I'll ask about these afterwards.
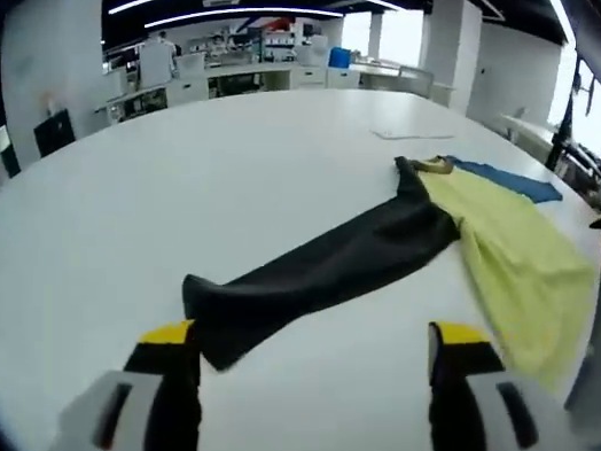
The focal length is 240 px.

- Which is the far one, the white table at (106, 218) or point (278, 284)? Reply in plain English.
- That would be the white table at (106, 218).
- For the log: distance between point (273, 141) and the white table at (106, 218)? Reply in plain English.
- Roughly 13.7 in in a straight line.
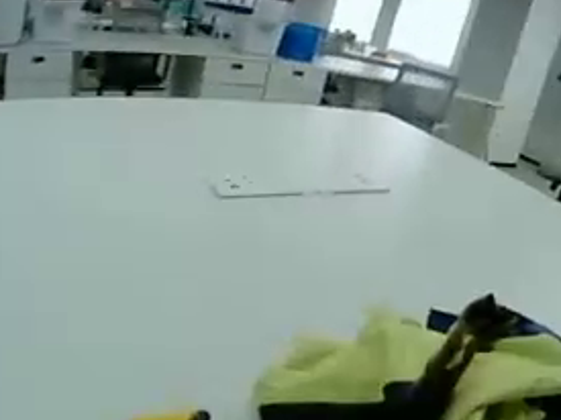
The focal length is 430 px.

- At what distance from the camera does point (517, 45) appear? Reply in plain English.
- Approximately 146.1 in.
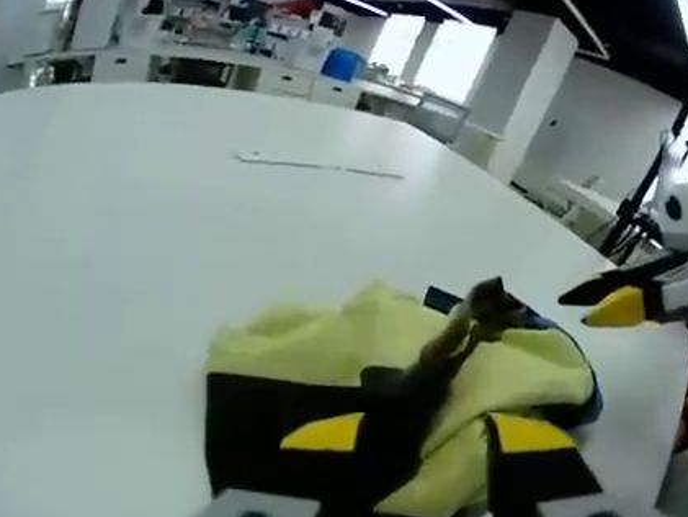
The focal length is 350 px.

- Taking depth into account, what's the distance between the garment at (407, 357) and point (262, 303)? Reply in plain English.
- roughly 4.6 in
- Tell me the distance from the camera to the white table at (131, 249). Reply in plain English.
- Its depth is about 9.7 in.
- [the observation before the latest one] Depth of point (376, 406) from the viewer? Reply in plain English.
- Close to 9.6 in.
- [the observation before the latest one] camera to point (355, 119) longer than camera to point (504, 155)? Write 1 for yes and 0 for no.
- 0
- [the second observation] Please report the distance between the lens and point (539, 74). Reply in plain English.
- Point (539, 74) sits about 156.4 in away.
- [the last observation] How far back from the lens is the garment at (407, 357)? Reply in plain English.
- It's roughly 6.8 in from the lens.
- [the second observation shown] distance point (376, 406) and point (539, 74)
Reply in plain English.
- Straight line: 193.2 in.
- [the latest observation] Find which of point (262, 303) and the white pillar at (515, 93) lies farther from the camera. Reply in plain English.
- the white pillar at (515, 93)
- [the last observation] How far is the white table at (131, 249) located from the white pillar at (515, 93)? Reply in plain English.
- That's roughly 178.8 in.
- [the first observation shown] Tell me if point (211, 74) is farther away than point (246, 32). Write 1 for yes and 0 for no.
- 0
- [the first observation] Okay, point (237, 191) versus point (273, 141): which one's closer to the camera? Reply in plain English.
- The nearer one is point (237, 191).
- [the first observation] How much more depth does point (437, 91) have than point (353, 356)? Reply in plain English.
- 106.0 in.
